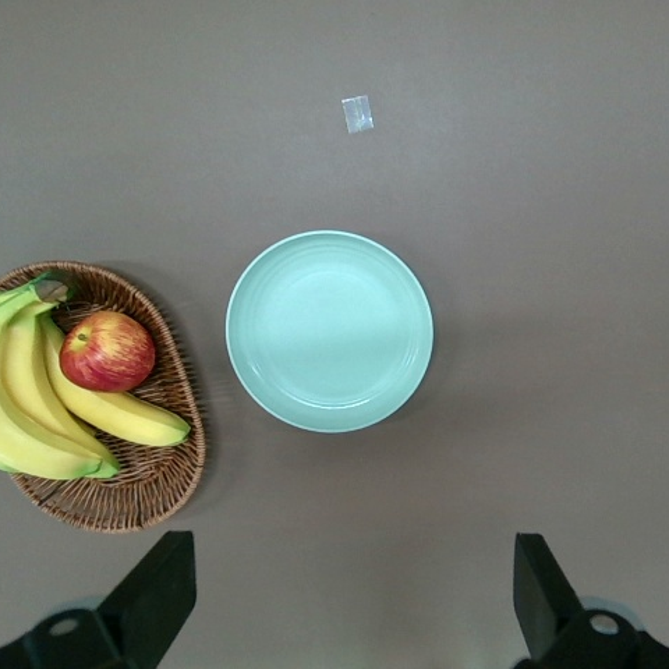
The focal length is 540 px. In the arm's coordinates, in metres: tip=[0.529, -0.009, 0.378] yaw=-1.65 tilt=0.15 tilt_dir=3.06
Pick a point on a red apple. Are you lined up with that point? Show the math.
Red apple: pixel (109, 354)
Spot straight below the gripper: (379, 311)
Error right in the image ≈ -0.235 m
Error up in the image ≈ -0.020 m
Image right, in the arm's axes = (cos(yaw), sin(yaw)) = (cos(-1.65), sin(-1.65)) = (-0.079, -0.997)
Image up, in the arm's axes = (-sin(yaw), cos(yaw)) = (0.997, -0.079)
Move = error right · image right + error up · image up = -0.235 · (-0.079, -0.997) + (-0.020) · (0.997, -0.079) = (-0.001, 0.236) m
New position = tip + move = (0.529, -0.009) + (-0.001, 0.236) = (0.528, 0.227) m
Distance to move = √((-0.001)² + 0.236²) = 0.236 m
Lined up (within 0.02 m)? 0.236 ≥ 0.02, so no
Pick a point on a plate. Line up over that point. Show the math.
Plate: pixel (328, 319)
Spot straight below the gripper: (379, 311)
Error right in the image ≈ -0.051 m
Error up in the image ≈ -0.008 m
Image right, in the arm's axes = (cos(yaw), sin(yaw)) = (cos(-1.65), sin(-1.65)) = (-0.079, -0.997)
Image up, in the arm's axes = (-sin(yaw), cos(yaw)) = (0.997, -0.079)
Move = error right · image right + error up · image up = -0.051 · (-0.079, -0.997) + (-0.008) · (0.997, -0.079) = (-0.004, 0.051) m
New position = tip + move = (0.529, -0.009) + (-0.004, 0.051) = (0.525, 0.042) m
Distance to move = √((-0.004)² + 0.051²) = 0.051 m
Lined up before moving (within 0.02 m)? 0.051 ≥ 0.02, so no
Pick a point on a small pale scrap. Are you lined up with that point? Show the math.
Small pale scrap: pixel (356, 108)
Spot straight below the gripper: (379, 311)
Error right in the image ≈ -0.016 m
Error up in the image ≈ 0.189 m
Image right, in the arm's axes = (cos(yaw), sin(yaw)) = (cos(-1.65), sin(-1.65)) = (-0.079, -0.997)
Image up, in the arm's axes = (-sin(yaw), cos(yaw)) = (0.997, -0.079)
Move = error right · image right + error up · image up = -0.016 · (-0.079, -0.997) + 0.189 · (0.997, -0.079) = (0.190, 0.001) m
New position = tip + move = (0.529, -0.009) + (0.190, 0.001) = (0.719, -0.008) m
Distance to move = √(0.190² + 0.001²) = 0.190 m
Lined up (within 0.02 m)? 0.190 ≥ 0.02, so no
